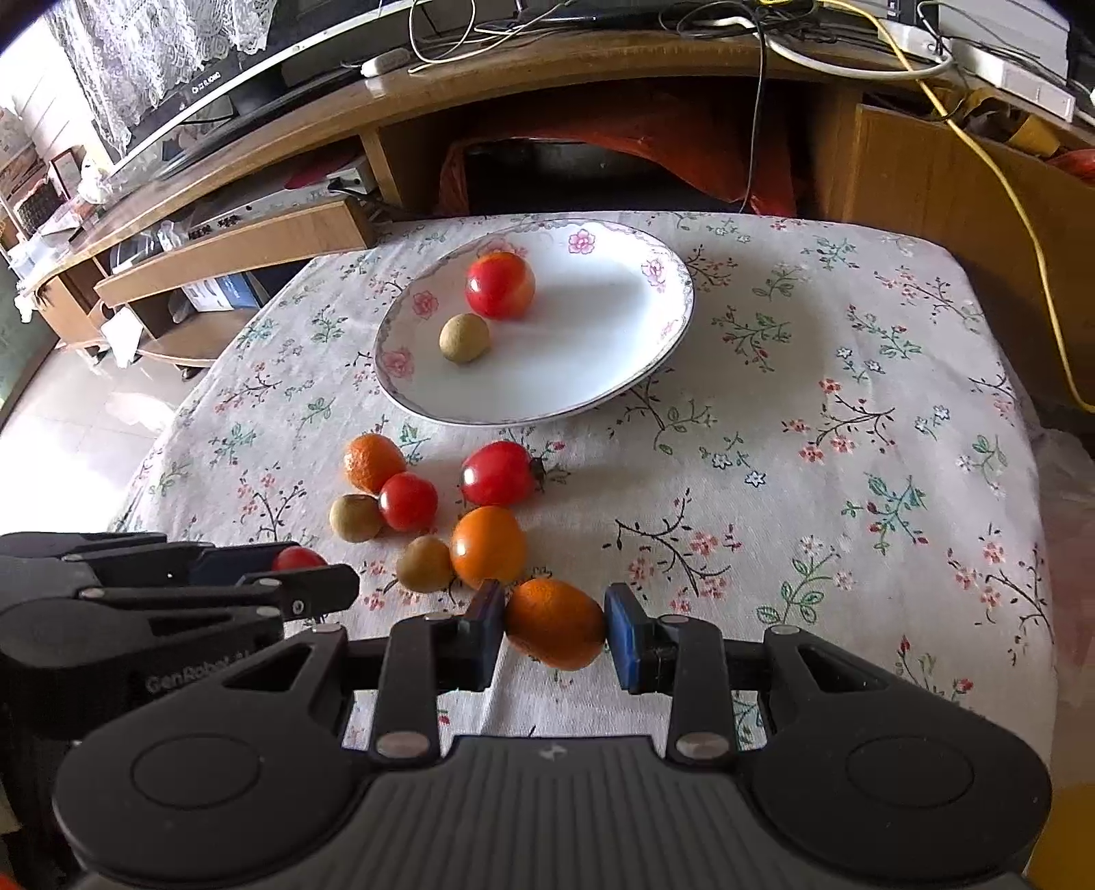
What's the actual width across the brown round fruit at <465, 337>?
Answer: Approx. 30mm.
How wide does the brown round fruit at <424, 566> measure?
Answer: Approx. 24mm.
